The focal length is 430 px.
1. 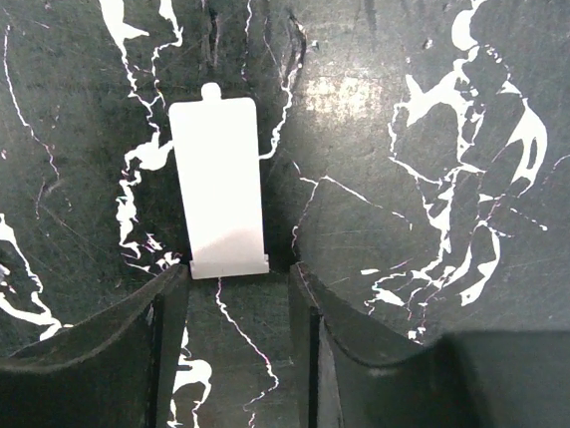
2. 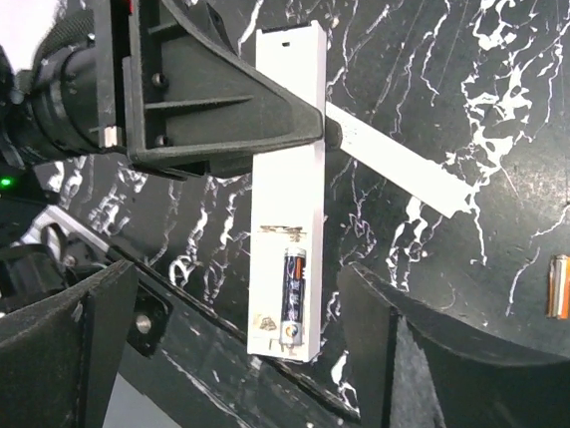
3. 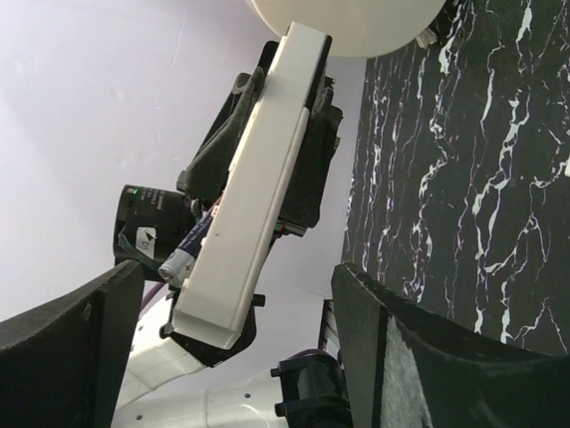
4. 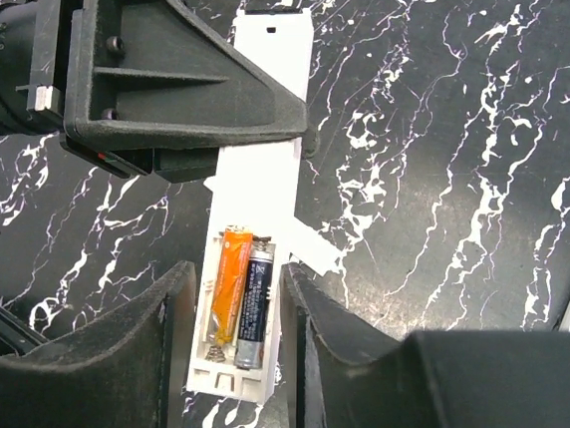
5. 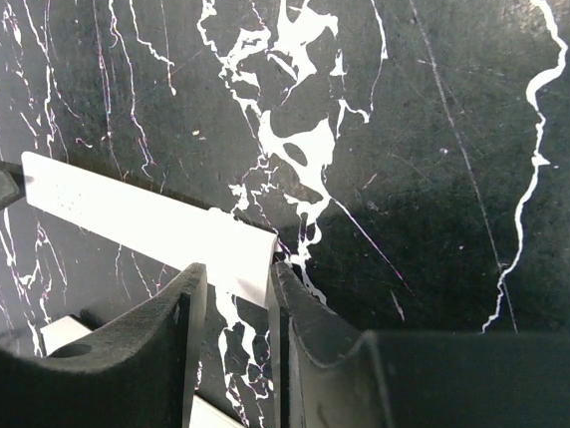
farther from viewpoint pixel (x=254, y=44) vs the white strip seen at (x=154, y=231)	The white strip seen at (x=154, y=231)
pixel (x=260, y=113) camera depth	5.5 inches
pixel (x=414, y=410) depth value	1.3 inches
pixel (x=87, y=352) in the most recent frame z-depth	2.7 inches
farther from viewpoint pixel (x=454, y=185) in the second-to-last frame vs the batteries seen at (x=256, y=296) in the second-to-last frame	Pixel (x=454, y=185) in the second-to-last frame
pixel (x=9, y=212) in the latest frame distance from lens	10.6 inches
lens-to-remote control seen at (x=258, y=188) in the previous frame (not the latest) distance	6.3 inches
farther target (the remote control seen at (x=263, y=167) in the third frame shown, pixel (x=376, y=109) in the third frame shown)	Pixel (x=376, y=109) in the third frame shown
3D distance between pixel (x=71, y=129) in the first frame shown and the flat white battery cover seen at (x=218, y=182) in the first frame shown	1.7 inches
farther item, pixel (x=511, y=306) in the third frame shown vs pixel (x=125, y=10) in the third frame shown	Pixel (x=125, y=10) in the third frame shown
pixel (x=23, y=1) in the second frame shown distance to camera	22.7 inches
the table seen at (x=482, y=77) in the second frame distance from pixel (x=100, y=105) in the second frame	11.1 inches
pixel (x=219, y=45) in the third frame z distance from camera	28.6 inches
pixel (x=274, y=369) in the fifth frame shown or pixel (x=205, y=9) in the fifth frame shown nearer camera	Pixel (x=205, y=9) in the fifth frame shown
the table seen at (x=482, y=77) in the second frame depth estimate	13.4 inches
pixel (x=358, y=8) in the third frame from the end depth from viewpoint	18.9 inches
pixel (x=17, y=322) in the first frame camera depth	6.0 inches
